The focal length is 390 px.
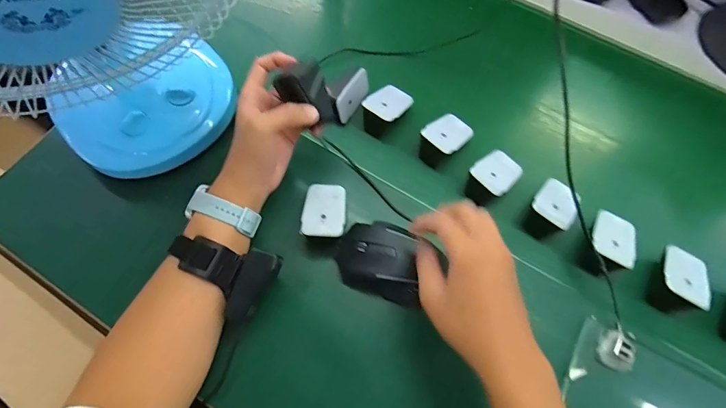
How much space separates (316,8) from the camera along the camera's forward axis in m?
0.622

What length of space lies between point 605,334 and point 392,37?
2.182 feet

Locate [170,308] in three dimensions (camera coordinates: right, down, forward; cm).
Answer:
(-17.6, 9.5, 35.5)

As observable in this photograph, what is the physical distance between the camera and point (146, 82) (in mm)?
421

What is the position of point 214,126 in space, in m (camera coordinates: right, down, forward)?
(-0.178, -0.092, 0.463)

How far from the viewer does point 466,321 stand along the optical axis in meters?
0.303

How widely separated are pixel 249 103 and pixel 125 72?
13.2 cm

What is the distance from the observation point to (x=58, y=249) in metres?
0.489

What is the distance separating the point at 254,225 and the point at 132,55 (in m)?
0.211

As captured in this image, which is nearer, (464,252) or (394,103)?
(464,252)

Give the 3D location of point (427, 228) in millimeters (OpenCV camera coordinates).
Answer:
(58, 22, 350)

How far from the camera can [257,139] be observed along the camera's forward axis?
14.50 inches

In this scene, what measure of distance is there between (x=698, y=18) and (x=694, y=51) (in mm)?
76

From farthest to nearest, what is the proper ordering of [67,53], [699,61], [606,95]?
1. [606,95]
2. [699,61]
3. [67,53]

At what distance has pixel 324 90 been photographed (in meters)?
0.402

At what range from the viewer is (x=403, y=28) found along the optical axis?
0.806 m

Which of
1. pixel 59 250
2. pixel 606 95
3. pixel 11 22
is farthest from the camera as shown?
pixel 606 95

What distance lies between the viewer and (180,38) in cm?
41.1

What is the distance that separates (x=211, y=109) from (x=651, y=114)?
739 millimetres

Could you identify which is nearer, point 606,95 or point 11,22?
point 11,22

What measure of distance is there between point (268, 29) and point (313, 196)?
1.047ft

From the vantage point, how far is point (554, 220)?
43.0 centimetres

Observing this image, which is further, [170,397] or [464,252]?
[170,397]
